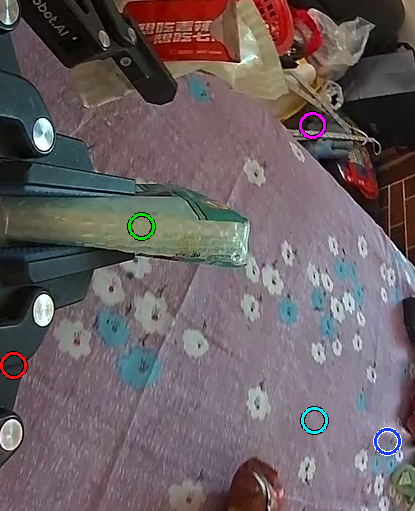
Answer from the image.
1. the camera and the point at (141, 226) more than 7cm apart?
Yes.
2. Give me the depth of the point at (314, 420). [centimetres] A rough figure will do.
Depth: 30cm.
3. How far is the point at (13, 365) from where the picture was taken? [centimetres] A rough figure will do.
Around 7cm.
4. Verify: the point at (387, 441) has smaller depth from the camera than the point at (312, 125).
Yes.
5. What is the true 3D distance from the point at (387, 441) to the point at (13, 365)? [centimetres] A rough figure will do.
Close to 43cm.
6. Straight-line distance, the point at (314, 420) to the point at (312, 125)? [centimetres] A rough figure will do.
That's roughly 89cm.
